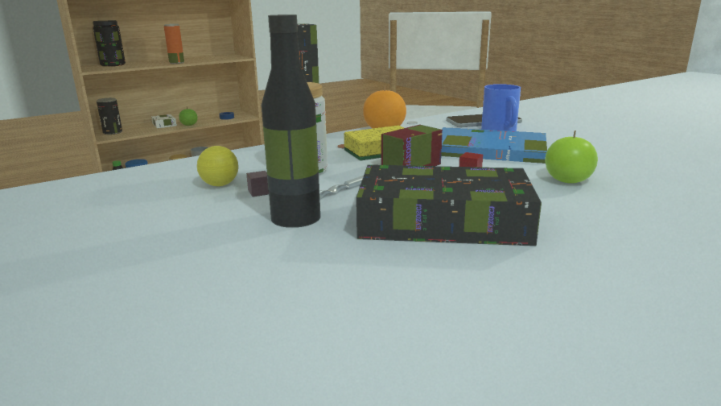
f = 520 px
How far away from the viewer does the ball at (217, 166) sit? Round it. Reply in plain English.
71 centimeters or so.
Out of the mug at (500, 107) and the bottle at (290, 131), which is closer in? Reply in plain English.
Pretty sure it's the bottle.
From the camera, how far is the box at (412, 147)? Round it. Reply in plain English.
The depth is 76 centimeters.
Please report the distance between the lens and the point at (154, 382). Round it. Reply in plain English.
Estimated at 37 centimeters.
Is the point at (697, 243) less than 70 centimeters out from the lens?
yes
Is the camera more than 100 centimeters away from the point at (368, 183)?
no
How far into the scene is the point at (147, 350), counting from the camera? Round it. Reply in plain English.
It's about 40 centimeters away.
